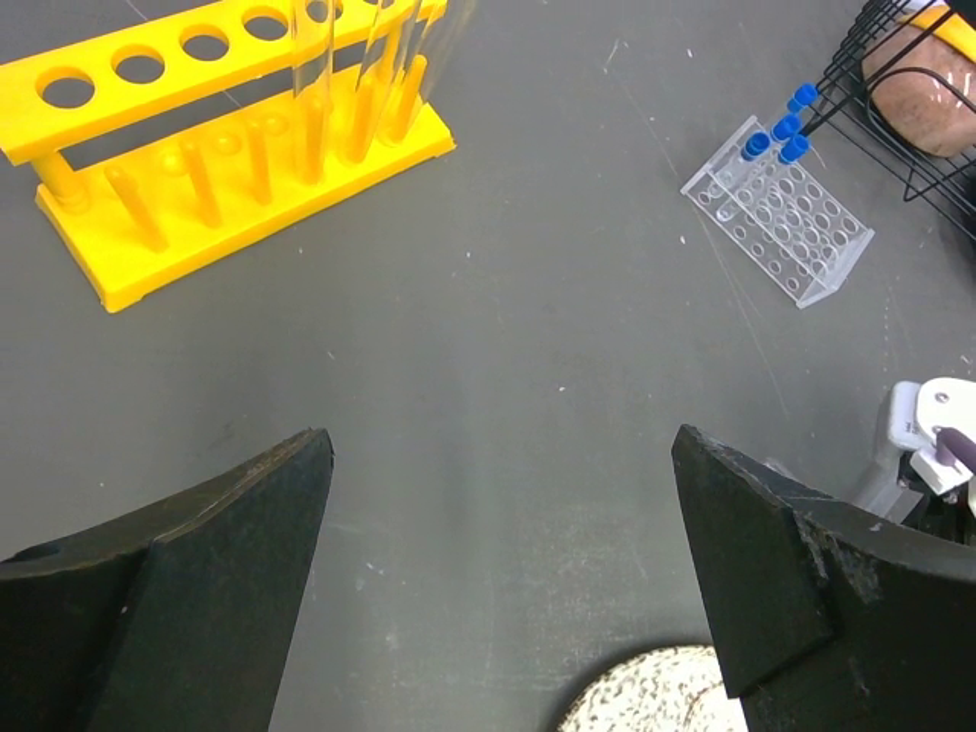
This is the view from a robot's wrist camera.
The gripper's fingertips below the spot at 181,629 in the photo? no
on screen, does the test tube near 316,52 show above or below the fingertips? above
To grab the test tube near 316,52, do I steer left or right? left
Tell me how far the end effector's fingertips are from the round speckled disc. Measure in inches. 11
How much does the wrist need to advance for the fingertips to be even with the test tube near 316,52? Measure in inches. 9
